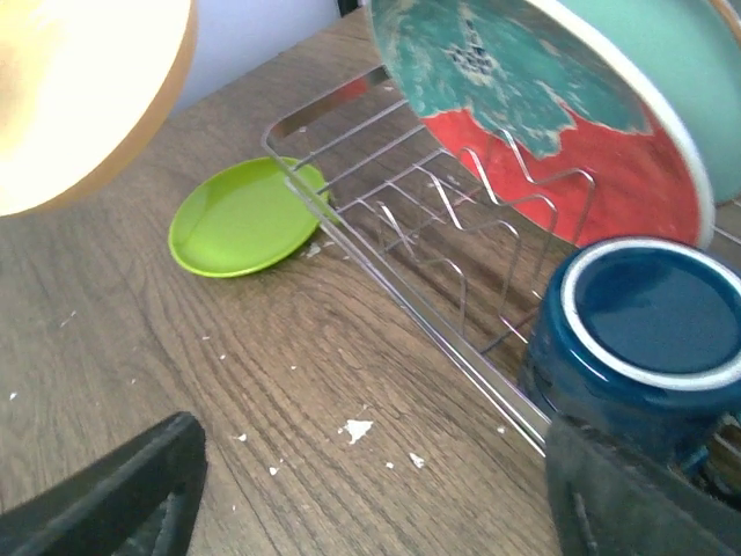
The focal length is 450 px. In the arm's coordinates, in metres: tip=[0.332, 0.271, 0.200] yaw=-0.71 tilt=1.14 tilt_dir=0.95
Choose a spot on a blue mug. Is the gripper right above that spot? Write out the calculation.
Blue mug: at (650, 324)
Spot straight below the gripper: below the image
Gap right in the image: about 0.095 m
Gap up in the image: about 0.063 m
Image right, in the arm's axes = (cos(yaw), sin(yaw)) = (cos(-0.71), sin(-0.71)) = (0.758, -0.652)
Image up, in the arm's axes = (-sin(yaw), cos(yaw)) = (0.652, 0.758)
Move = gap right * image right + gap up * image up = 0.095 * (0.758, -0.652) + 0.063 * (0.652, 0.758) = (0.113, -0.014) m
Goal = tip + move = (0.332, 0.271) + (0.113, -0.014) = (0.445, 0.257) m
Distance to move = sqrt(0.113^2 + (-0.014)^2) = 0.114 m
Lined up (within 0.02 m)? 0.114 >= 0.02, so no
